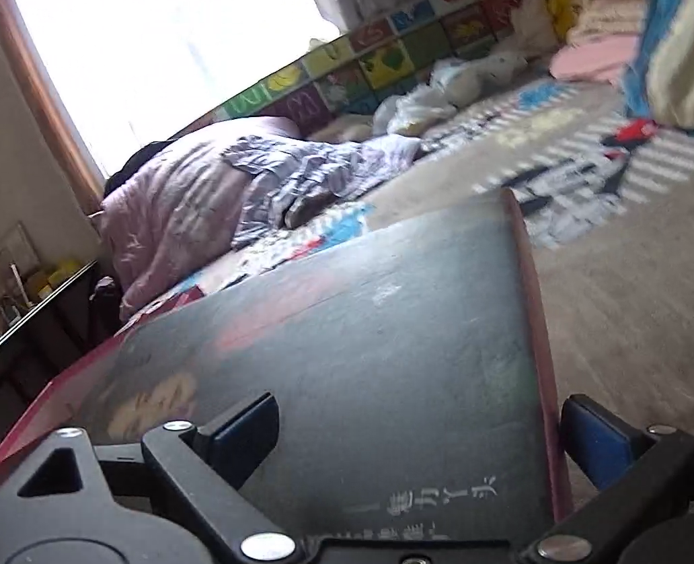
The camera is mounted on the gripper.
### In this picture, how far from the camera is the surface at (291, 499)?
12.2 cm

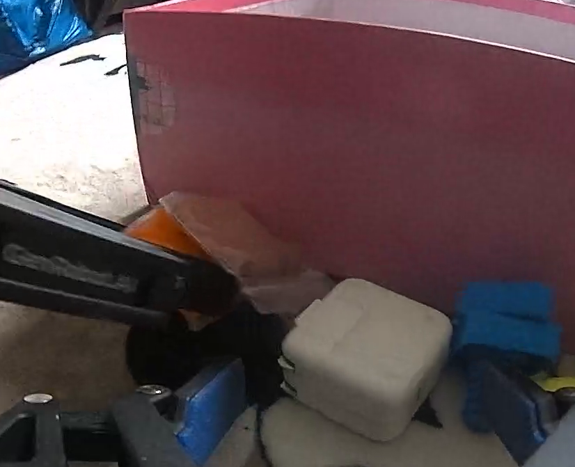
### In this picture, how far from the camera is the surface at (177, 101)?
21.9 cm

